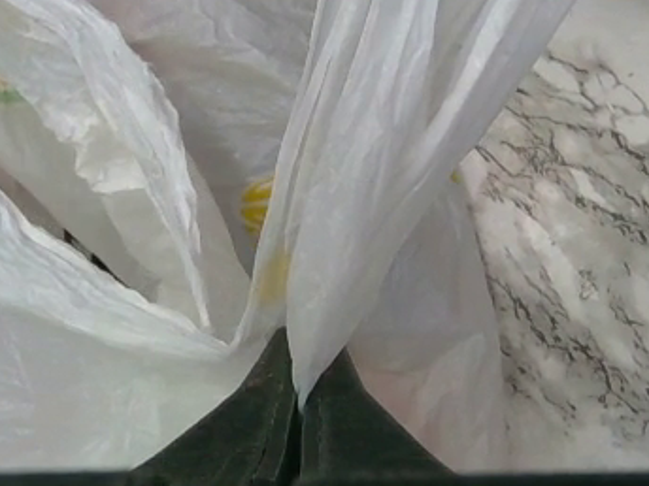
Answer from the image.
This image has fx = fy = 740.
Query: Work out how far pixel (391, 166) is from the camera's viewpoint.
Result: approximately 11.0 cm
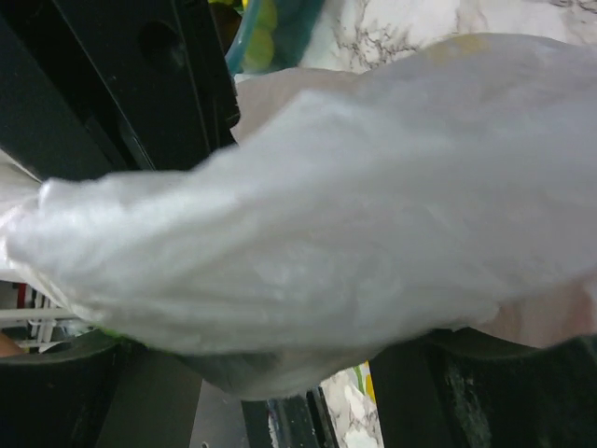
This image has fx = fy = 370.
Query: Work out how far pixel (157, 268) is from the camera's viewpoint.
Result: approximately 6.3 cm
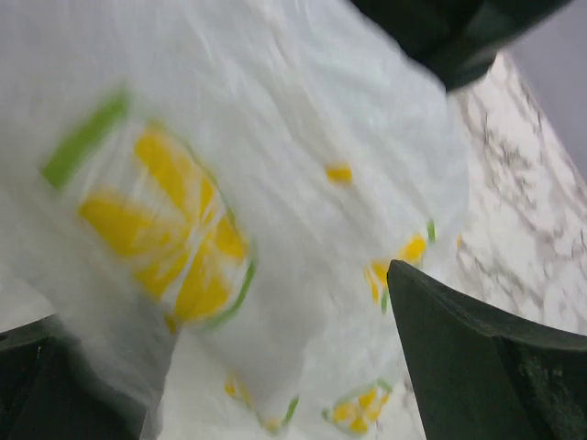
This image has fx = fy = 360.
Query: Work out how far pixel (531, 104) is from the camera's viewpoint.
Result: approximately 48.9 cm
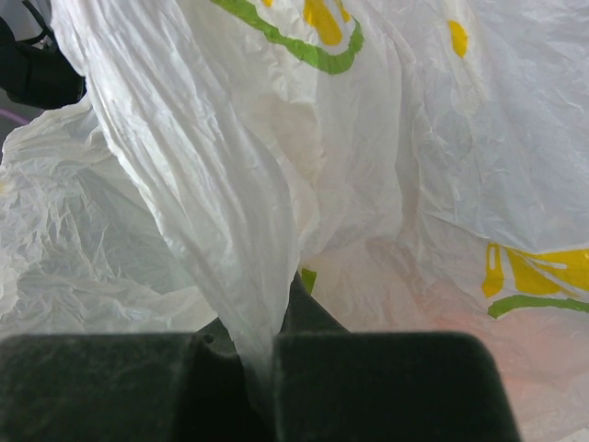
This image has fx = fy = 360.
Query: Work out how far pixel (128, 412) is from the camera's viewpoint.
Result: approximately 3.0 cm
